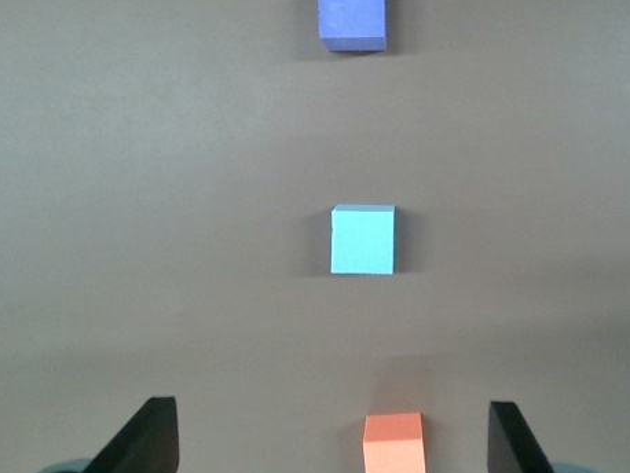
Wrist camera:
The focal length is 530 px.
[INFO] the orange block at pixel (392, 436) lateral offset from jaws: Right: 0.034m.
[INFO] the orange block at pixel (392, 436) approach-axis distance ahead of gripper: 0.358m.
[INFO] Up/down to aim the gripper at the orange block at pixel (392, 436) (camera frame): Down.
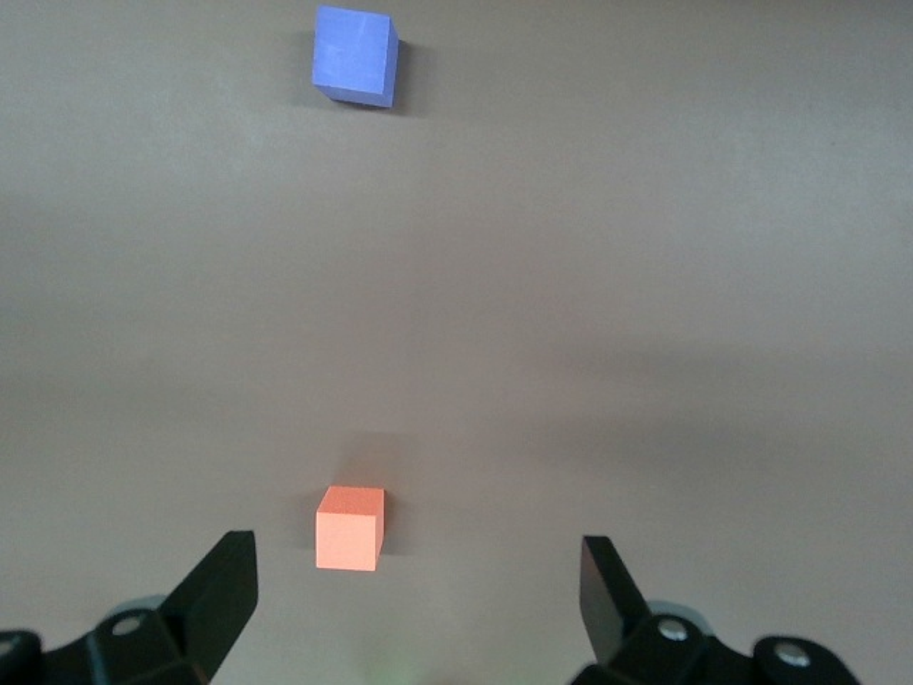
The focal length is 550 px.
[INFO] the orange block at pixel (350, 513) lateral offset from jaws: Left: 0.097m.
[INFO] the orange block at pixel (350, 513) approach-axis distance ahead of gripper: 0.379m.
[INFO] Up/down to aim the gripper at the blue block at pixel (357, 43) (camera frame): Up.
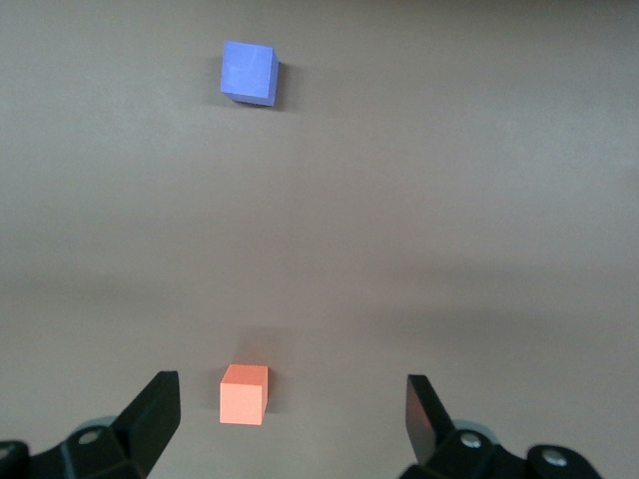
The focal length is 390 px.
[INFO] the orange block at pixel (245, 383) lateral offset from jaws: Left: 0.096m.
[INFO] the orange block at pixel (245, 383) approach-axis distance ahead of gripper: 0.372m.
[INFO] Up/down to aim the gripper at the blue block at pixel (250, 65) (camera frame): Up.
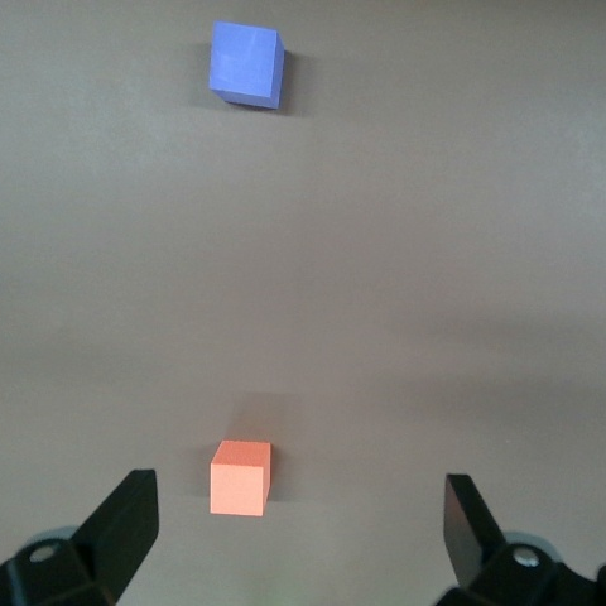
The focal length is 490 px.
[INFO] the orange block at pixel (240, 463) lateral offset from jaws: Left: 0.097m.
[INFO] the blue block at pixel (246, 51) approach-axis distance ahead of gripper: 0.322m.
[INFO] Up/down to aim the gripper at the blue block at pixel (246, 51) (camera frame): Up.
